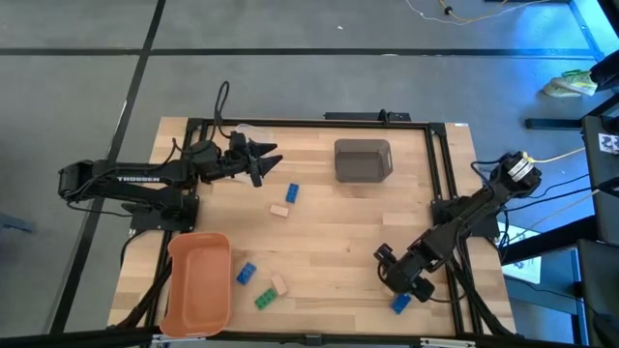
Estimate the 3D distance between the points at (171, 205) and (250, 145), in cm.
29.6
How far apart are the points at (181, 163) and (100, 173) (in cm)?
17.4
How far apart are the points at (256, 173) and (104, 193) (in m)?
0.390
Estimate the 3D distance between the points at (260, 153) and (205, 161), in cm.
19.1
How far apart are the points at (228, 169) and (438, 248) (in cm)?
55.1
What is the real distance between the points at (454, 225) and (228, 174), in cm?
56.6
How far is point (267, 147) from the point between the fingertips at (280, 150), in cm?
4.1
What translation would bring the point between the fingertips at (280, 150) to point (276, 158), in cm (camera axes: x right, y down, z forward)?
-0.7, 2.3, -3.4
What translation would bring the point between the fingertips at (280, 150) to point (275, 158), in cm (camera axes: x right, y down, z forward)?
-0.9, 2.3, -3.6
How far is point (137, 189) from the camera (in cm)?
84.2
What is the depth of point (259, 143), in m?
0.859
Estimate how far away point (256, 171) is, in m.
0.750
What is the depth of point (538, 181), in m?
0.673
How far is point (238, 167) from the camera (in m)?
0.803
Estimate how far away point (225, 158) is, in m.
0.799
